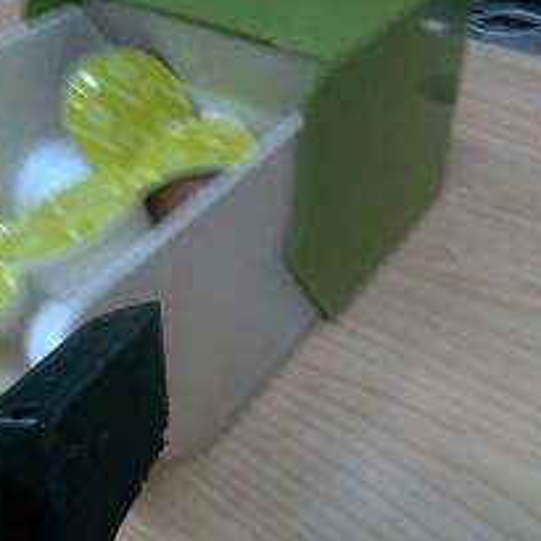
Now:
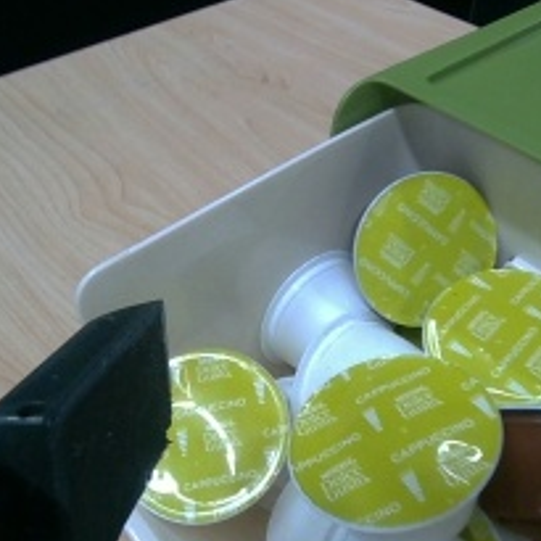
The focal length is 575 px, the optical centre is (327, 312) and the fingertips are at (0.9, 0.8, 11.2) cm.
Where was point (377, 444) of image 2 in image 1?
[57, 223]
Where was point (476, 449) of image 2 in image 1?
[121, 205]
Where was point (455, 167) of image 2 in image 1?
[136, 43]
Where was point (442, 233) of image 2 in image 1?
[137, 98]
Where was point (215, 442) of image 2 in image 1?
out of view
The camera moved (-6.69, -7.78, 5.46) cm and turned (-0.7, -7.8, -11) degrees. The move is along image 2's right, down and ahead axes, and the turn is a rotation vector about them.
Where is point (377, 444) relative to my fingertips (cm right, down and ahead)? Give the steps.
In image 1: (57, 223)
Lens distortion: small
Corrected for the turn = (57, 223) rotated by (0.7, 7.8, 11) degrees = (167, 180)
Disparity in y = 180 - 444 = -264 px
Pixels from centre = 180 - 312 = -132 px
Depth = (focal length * move down - pixels from centre * move ahead) / disparity = (575 * (-7.78) - (-132) * 5.46) / (-264) = (-4473.5 - (-720.72)) / (-264) = -3752.78 / (-264) = 14.2 cm
Right of the camera = (x - centre x) * depth / focal length = (377 - 327) * 14.2 / 575 = 1.2 cm
Down from the camera = (y - centre y) * depth / focal length = (444 - 312) * 14.2 / 575 = 3.3 cm
Offset = (right, down, depth) - fingertips = (1.2, 3.3, 14.2) - (0.9, 0.8, 11.2) = (0.3, 2.5, 3.0) cm
Between the fingers? no
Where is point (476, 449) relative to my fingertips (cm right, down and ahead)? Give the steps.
In image 1: (121, 205)
Lens distortion: small
Corrected for the turn = (121, 205) rotated by (0.7, 7.8, 11) degrees = (229, 173)
Disparity in y = 173 - 449 = -276 px
Pixels from centre = 173 - 312 = -139 px
Depth = (focal length * move down - pixels from centre * move ahead) / disparity = (575 * (-7.78) - (-139) * 5.46) / (-276) = (-4473.5 - (-758.94)) / (-276) = -3714.56 / (-276) = 13.5 cm
Right of the camera = (x - centre x) * depth / focal length = (476 - 327) * 13.5 / 575 = 3.5 cm
Down from the camera = (y - centre y) * depth / focal length = (449 - 312) * 13.5 / 575 = 3.2 cm
Offset = (right, down, depth) - fingertips = (3.5, 3.2, 13.5) - (0.9, 0.8, 11.2) = (2.6, 2.4, 2.3) cm
Between the fingers? no
